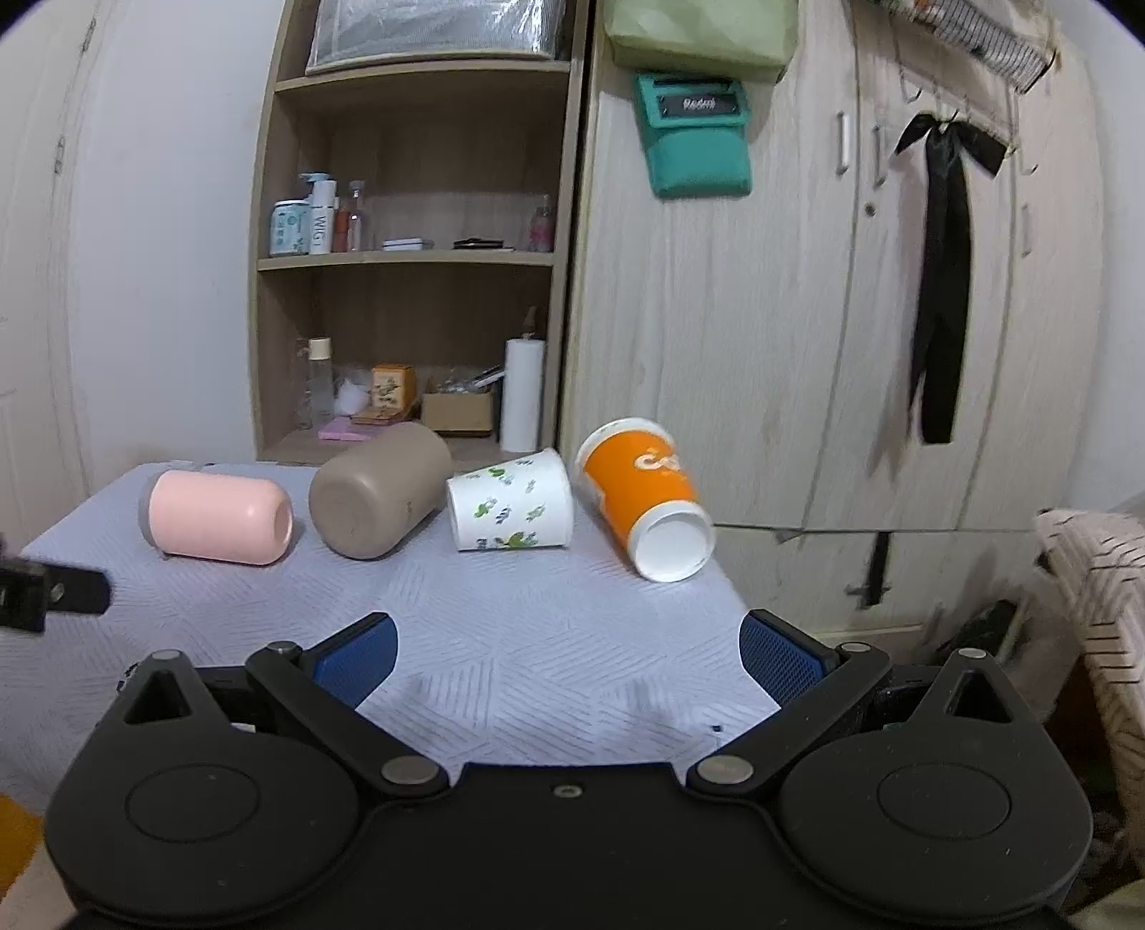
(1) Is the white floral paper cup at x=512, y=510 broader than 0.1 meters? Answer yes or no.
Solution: no
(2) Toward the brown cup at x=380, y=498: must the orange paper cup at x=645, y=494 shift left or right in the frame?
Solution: left
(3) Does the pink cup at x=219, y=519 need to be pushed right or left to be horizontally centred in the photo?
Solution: right
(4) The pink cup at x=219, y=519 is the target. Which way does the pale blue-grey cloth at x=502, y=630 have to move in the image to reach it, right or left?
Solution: left
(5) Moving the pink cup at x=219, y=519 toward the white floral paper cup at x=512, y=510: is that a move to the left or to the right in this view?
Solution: right
